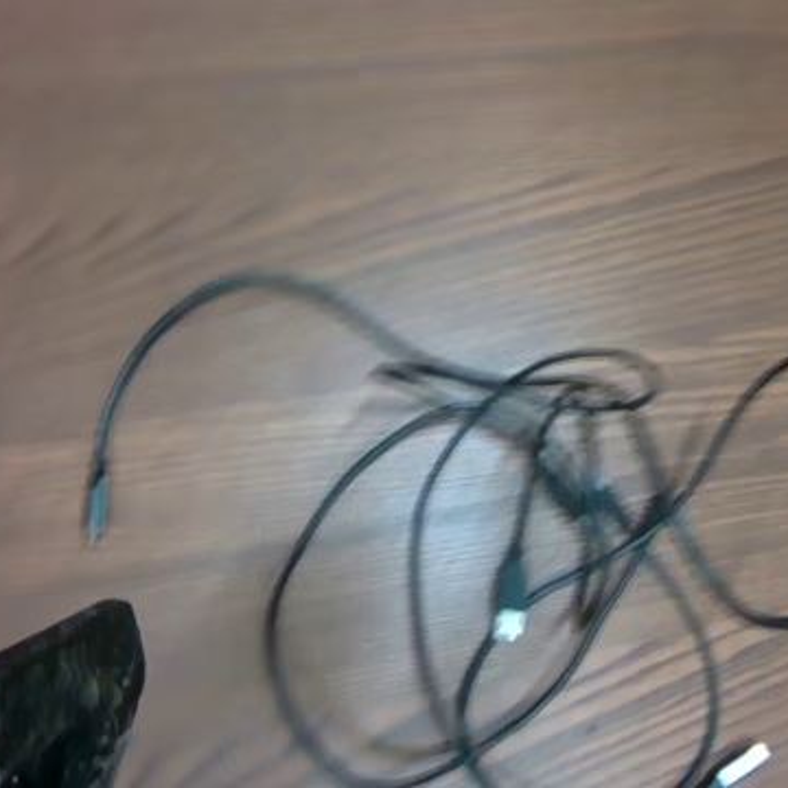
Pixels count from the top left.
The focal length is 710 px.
the small plug seen at [511, 581] forward offset from fingertips along the gripper's pointing direction = 8.9 inches
hand lateral shift for the small plug seen at [511, 581] = 0.2 inches right
